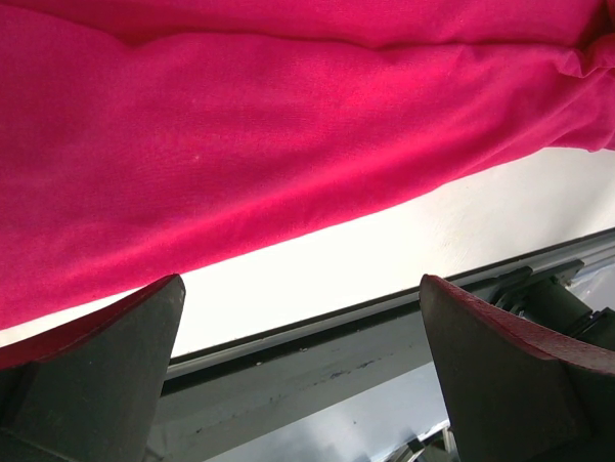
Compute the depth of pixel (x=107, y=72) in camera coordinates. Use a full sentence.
Looking through the camera, pixel (x=107, y=72) is about 12.4 cm away.

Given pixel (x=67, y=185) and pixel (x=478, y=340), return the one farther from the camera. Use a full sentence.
Of the pair pixel (x=67, y=185) and pixel (x=478, y=340), the one farther out is pixel (x=67, y=185).

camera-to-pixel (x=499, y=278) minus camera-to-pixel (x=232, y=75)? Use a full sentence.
Along the optical axis, pixel (x=499, y=278) is offset behind pixel (x=232, y=75) by 29.7 cm.

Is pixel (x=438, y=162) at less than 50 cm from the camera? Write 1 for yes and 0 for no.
1

